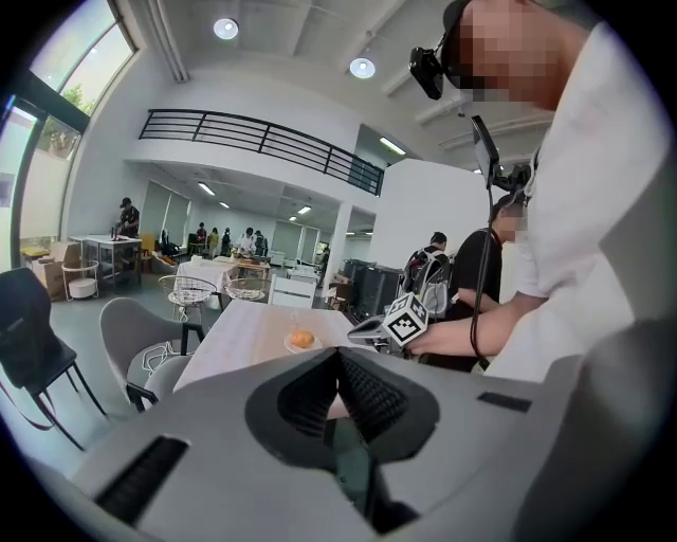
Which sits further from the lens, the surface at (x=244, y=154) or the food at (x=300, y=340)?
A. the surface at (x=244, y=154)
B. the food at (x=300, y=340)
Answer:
A. the surface at (x=244, y=154)
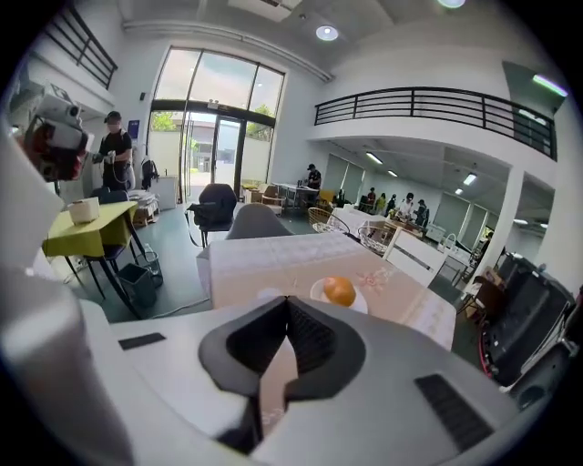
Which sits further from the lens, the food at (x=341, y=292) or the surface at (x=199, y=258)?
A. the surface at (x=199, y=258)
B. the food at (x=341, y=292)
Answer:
A. the surface at (x=199, y=258)
